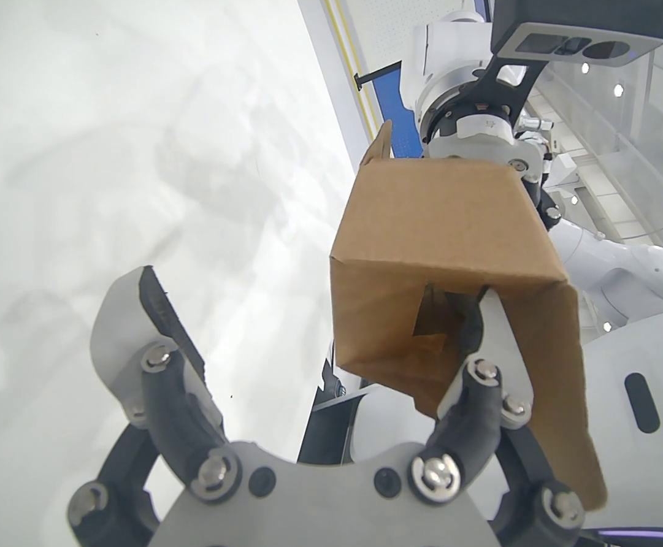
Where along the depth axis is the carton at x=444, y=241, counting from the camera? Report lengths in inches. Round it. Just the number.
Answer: 4
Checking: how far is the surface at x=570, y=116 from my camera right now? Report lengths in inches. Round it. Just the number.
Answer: 198
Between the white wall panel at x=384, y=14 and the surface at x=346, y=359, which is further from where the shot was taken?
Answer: white wall panel at x=384, y=14
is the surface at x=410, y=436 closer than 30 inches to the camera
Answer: yep
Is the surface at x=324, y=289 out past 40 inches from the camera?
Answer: nope
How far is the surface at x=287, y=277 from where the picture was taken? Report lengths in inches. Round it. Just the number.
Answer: 16
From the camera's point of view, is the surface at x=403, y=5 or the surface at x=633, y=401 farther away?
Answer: surface at x=403, y=5
